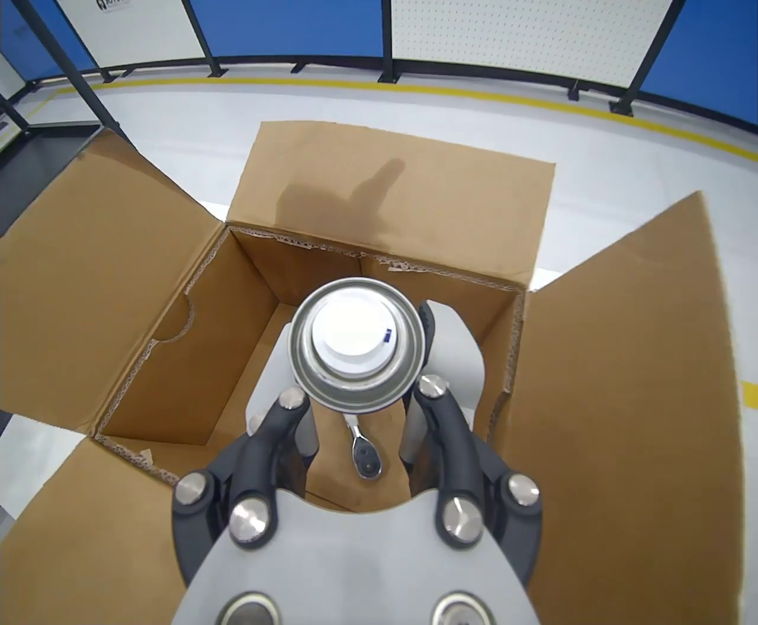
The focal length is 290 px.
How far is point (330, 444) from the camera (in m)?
0.34
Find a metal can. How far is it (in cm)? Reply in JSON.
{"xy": [356, 335], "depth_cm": 8.7}
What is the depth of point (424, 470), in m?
0.08
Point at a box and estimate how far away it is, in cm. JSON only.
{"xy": [145, 313], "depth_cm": 24.0}
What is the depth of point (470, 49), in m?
1.67
